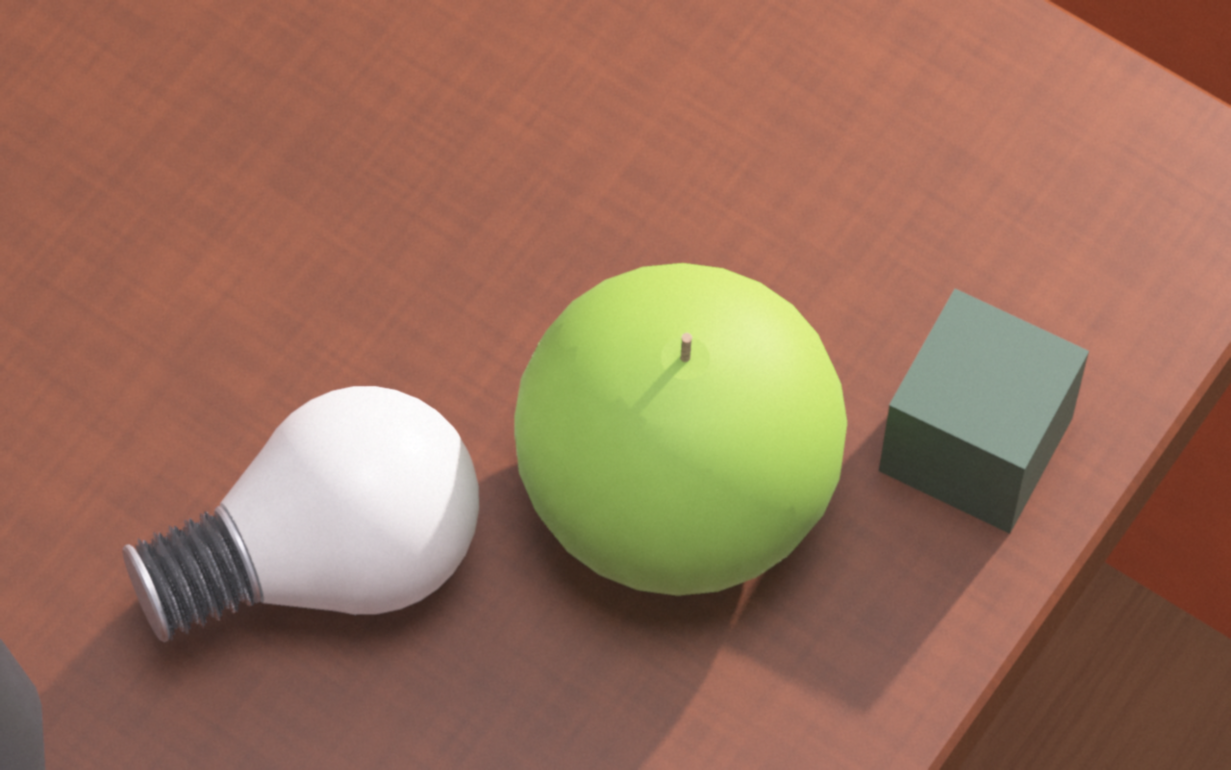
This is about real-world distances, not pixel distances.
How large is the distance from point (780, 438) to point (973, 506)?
0.079 meters

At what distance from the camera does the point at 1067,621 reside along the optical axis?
78.63 inches

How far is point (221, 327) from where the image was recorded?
1.146 m

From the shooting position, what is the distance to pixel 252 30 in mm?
1187

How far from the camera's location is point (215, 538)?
1.078m

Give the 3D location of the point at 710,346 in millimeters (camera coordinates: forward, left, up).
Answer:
(1063, -22, 9)

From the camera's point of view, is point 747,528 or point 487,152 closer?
point 747,528

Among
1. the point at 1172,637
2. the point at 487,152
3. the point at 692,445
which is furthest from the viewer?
the point at 1172,637

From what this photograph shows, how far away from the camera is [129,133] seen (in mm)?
1172

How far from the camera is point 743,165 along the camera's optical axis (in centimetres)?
117.1

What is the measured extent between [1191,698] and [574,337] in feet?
3.136

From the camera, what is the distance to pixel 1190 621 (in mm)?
1998

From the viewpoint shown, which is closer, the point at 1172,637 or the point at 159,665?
the point at 159,665

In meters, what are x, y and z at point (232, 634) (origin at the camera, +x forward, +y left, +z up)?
(1.108, 0.094, -0.061)

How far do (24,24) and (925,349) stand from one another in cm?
25.8

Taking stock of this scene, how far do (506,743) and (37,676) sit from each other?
0.379ft

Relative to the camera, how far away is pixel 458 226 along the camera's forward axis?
116.1 cm
